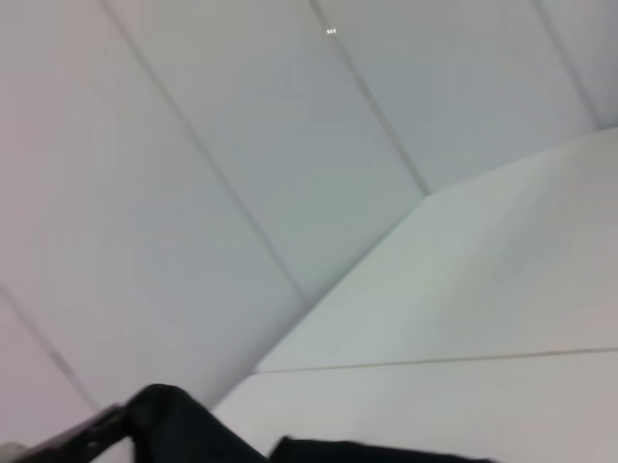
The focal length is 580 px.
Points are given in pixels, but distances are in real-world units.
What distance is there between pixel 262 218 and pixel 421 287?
372 mm

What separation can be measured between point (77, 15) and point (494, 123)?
758mm

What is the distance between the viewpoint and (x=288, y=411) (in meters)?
0.749

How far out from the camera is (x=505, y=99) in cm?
106.3

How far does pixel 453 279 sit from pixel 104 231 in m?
0.550

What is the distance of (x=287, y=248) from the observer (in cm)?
111.1

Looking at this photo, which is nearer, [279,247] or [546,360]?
[546,360]

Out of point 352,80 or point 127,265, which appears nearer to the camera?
point 127,265

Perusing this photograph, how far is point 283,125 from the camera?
1.146 meters

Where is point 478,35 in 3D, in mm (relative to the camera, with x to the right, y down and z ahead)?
(286, -346, 1028)

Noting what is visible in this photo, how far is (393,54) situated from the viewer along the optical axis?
1.155m

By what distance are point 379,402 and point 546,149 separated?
0.651 metres

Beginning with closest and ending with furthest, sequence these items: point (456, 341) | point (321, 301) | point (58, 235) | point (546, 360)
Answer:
point (546, 360) < point (456, 341) < point (58, 235) < point (321, 301)

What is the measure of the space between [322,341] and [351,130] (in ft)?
1.659

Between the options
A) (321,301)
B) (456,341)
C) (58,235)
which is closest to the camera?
(456,341)

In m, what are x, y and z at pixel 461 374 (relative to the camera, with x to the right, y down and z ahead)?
(0.146, 0.140, 0.583)

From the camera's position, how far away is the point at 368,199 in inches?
48.07

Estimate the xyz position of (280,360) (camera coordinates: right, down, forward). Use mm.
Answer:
(-54, 202, 931)

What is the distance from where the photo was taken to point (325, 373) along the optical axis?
78.0cm

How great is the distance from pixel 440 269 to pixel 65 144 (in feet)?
2.034

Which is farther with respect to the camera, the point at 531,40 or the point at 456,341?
the point at 531,40

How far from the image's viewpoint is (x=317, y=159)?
1174 millimetres

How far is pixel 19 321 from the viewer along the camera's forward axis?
2.826ft
